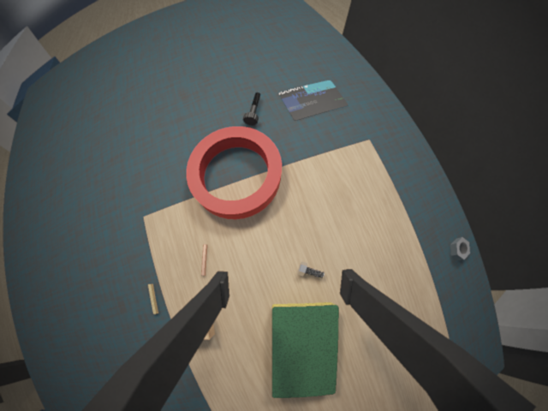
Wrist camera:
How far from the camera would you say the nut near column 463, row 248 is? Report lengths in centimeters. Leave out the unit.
24.6
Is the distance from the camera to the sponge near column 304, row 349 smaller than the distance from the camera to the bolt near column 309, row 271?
yep
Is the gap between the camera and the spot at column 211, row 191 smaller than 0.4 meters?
yep
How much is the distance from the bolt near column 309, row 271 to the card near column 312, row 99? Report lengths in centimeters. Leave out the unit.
22.6
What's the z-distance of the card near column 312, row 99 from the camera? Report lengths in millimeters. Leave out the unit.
307
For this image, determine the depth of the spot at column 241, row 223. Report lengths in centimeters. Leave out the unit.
25.8
